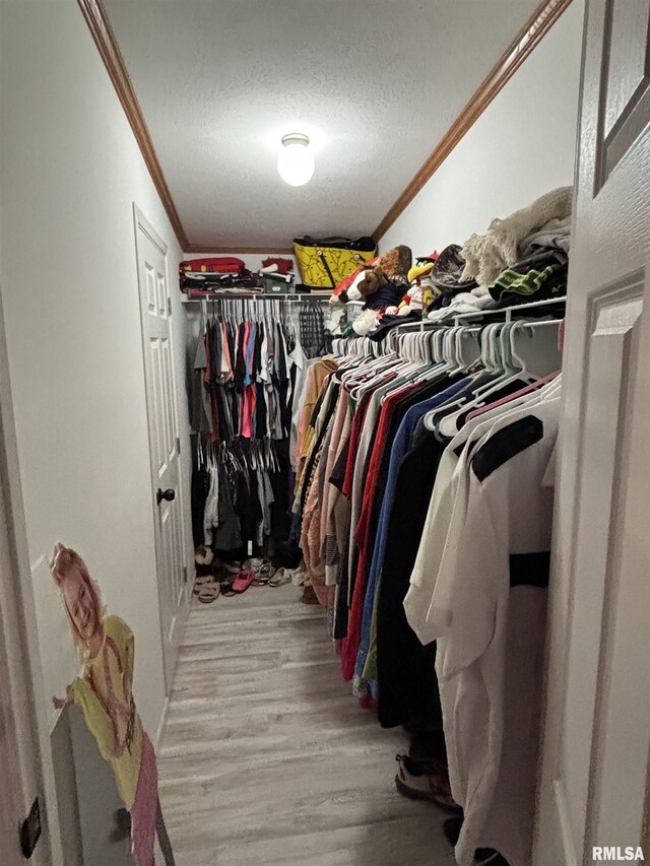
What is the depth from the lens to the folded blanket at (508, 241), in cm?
114.9
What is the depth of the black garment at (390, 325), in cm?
200.6
